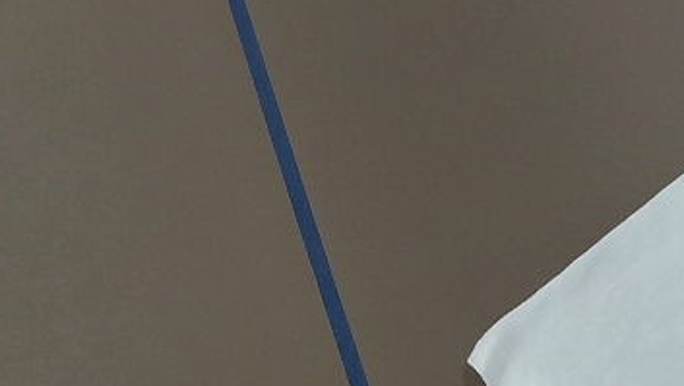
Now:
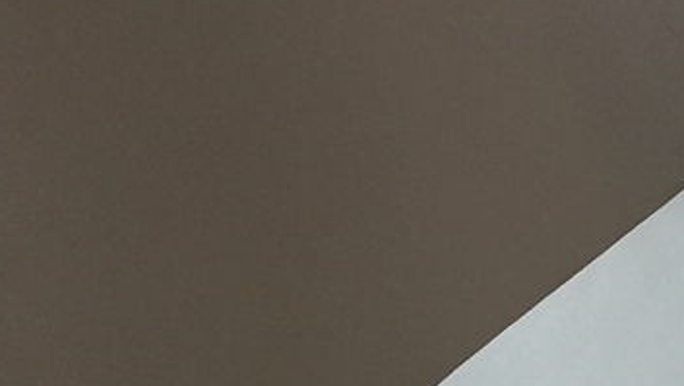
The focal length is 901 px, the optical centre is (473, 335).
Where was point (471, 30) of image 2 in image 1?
out of view
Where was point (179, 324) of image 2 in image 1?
[469, 167]
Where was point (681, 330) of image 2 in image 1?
out of view
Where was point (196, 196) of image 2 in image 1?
[477, 83]
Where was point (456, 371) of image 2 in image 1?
[659, 194]
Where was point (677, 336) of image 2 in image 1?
out of view
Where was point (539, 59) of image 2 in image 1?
out of view
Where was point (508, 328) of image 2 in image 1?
out of view
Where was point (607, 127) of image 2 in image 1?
out of view
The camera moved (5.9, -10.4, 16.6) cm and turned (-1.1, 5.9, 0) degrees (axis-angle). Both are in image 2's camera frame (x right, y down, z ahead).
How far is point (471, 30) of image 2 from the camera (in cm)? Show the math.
In image 1: out of view, so can't triangulate
Depth ≈ 37.8 cm
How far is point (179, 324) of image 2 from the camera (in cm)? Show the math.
In image 1: (469, 167)
Lens distortion: small
Corrected for the turn = (469, 167) rotated by (1.1, -5.9, 0) degrees = (376, 148)
Parallax in x = 376 - 179 = 197 px
Pixels from centre = 376 - 473 = -97 px
Depth = (focal length × move right - pixels from centre × move ahead) / parallax = (901 × 5.9 - (-97) × 16.6) / 197 = (5315.9 - (-1610.2)) / 197 = 6926.1 / 197 = 35.2 cm
